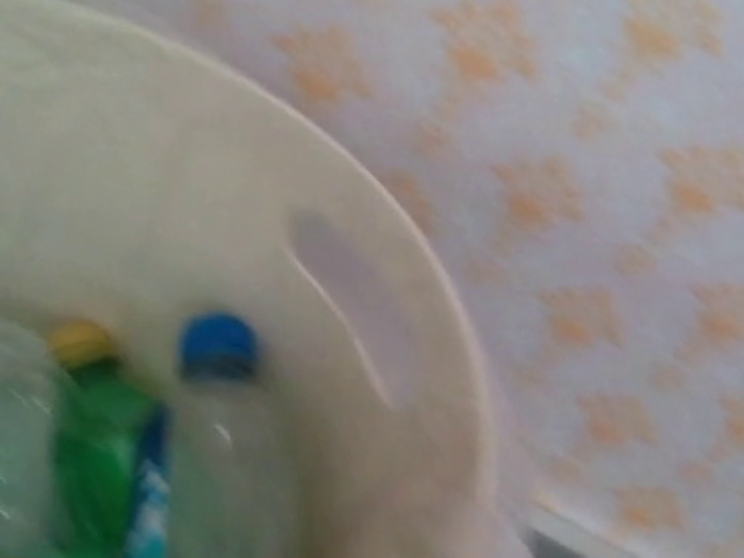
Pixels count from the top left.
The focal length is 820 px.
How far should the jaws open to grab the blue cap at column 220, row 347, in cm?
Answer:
Close to 3.1 centimeters.
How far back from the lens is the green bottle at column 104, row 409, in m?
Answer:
Around 0.339 meters.
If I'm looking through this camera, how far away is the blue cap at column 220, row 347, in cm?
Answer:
I'd estimate 33.2 centimeters.
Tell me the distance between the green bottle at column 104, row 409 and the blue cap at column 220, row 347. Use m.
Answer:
Best guess: 0.058 meters.
